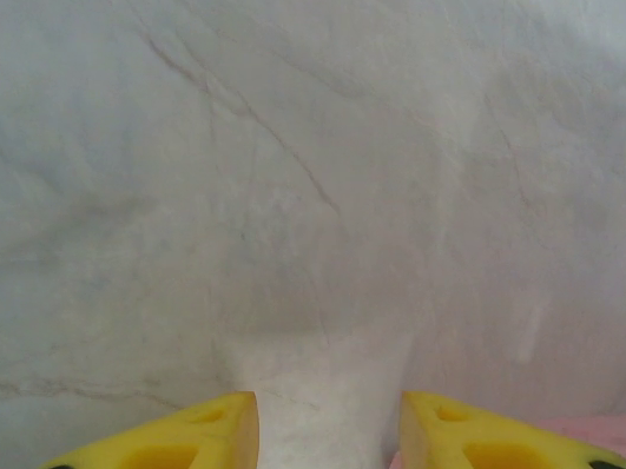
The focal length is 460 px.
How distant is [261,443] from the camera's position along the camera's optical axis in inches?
4.06

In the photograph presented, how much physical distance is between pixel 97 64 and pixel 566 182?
12.8 centimetres

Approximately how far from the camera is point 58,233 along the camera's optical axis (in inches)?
3.18

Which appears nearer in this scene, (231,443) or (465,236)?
(231,443)

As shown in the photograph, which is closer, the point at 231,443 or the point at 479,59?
the point at 231,443

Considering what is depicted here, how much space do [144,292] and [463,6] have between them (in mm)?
100

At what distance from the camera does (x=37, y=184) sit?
0.079 metres

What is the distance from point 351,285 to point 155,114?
2.20 inches

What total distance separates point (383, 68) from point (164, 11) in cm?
4.8

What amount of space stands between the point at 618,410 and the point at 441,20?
6.07 inches

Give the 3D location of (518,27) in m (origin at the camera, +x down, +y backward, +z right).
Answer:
(-0.055, -0.122, 0.055)

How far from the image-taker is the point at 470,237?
0.123 meters

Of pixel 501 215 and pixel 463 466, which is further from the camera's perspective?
pixel 501 215

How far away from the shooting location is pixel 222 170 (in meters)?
0.092

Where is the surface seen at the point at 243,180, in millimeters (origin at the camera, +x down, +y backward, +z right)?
(-11, -94, -14)

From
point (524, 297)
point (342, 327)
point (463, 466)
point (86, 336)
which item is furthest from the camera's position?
point (524, 297)

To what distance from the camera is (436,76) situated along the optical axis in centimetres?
11.2

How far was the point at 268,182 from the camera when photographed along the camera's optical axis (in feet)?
0.317

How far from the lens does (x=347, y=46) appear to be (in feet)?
0.330

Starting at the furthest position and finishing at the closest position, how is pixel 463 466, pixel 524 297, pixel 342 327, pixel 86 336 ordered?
1. pixel 524 297
2. pixel 342 327
3. pixel 86 336
4. pixel 463 466

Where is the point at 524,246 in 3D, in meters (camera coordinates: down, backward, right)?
(0.004, -0.133, 0.062)

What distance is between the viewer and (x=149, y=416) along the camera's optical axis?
91mm

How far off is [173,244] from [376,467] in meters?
0.078
